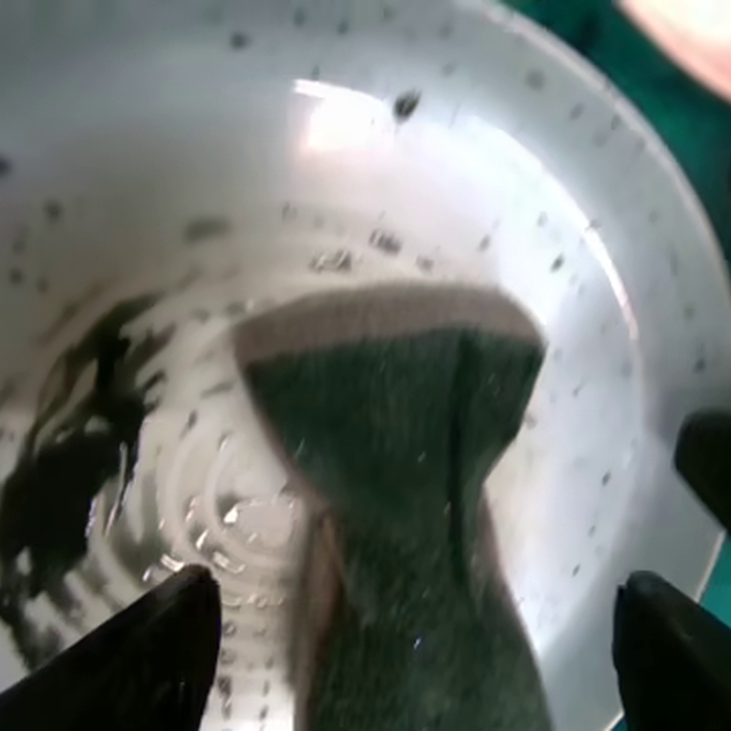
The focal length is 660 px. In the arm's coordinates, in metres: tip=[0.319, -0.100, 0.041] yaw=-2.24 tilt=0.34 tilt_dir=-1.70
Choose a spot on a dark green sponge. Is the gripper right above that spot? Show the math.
Dark green sponge: pixel (390, 368)
Spot straight below the gripper: (383, 541)
Error right in the image ≈ 0.001 m
Error up in the image ≈ 0.029 m
Image right, in the arm's axes = (cos(yaw), sin(yaw)) = (cos(-2.24), sin(-2.24)) = (-0.620, -0.784)
Image up, in the arm's axes = (-sin(yaw), cos(yaw)) = (0.784, -0.620)
Move = error right · image right + error up · image up = 0.001 · (-0.620, -0.784) + 0.029 · (0.784, -0.620) = (0.022, -0.019) m
Goal = tip + move = (0.319, -0.100) + (0.022, -0.019) = (0.341, -0.119) m
Distance to move = √(0.022² + (-0.019)²) = 0.029 m
Lined up (within 0.02 m)? 0.029 ≥ 0.02, so no
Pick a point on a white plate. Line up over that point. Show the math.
White plate: pixel (53, 155)
Spot straight below the gripper: (383, 541)
Error right in the image ≈ -0.048 m
Error up in the image ≈ 0.062 m
Image right, in the arm's axes = (cos(yaw), sin(yaw)) = (cos(-2.24), sin(-2.24)) = (-0.620, -0.784)
Image up, in the arm's axes = (-sin(yaw), cos(yaw)) = (0.784, -0.620)
Move = error right · image right + error up · image up = -0.048 · (-0.620, -0.784) + 0.062 · (0.784, -0.620) = (0.078, -0.001) m
Goal = tip + move = (0.319, -0.100) + (0.078, -0.001) = (0.397, -0.101) m
Distance to move = √(0.078² + (-0.001)²) = 0.078 m
Already lined up (within 0.02 m)? 0.078 ≥ 0.02, so no
